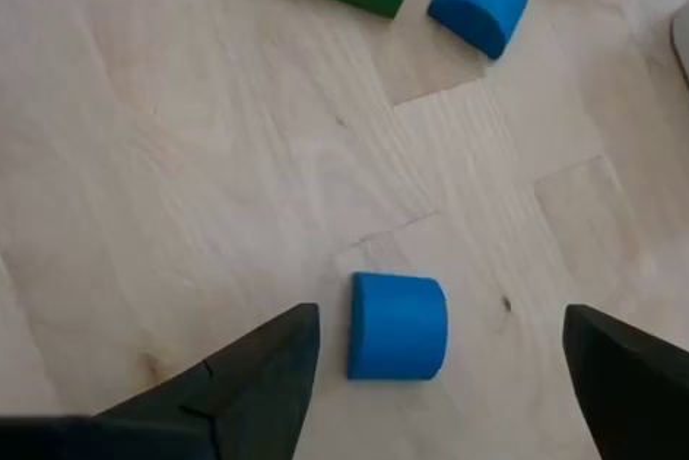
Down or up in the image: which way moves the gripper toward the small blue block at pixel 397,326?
down
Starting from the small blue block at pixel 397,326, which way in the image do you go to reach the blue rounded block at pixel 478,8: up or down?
up
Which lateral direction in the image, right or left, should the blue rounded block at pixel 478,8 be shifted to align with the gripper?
left
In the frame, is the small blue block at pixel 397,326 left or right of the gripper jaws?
left
